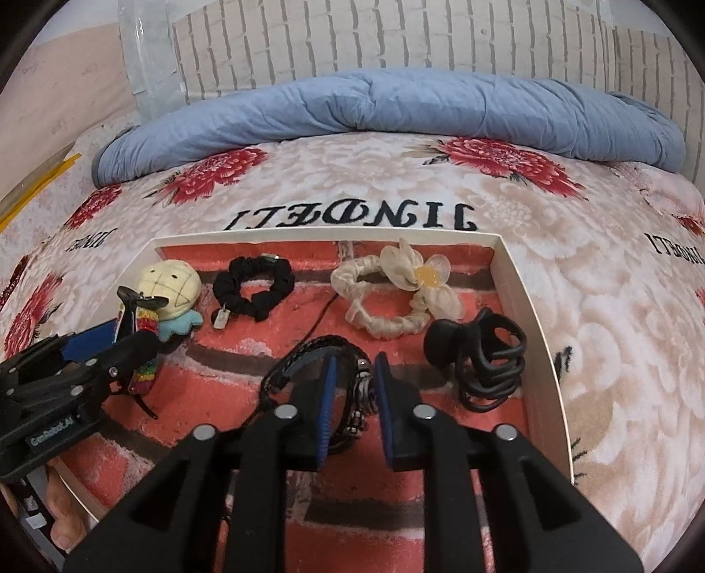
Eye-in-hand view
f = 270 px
The point at (554, 269) lies at roughly 19.2 cm from the camera.
The point at (474, 185) has a depth from the camera of 29.8 cm.
Measured point to point, the point at (563, 166) and the point at (213, 243) are 61.6 cm apart.
The difference in camera distance, the point at (563, 166) minus the point at (213, 243), is 16.7 cm.
Seen from the camera, the point at (392, 86) lies at a depth of 46.4 cm.
As the crow flies, the point at (371, 84) to the point at (392, 86) is 4.8 cm.
In camera coordinates, the point at (371, 84) has a depth of 47.6 cm.
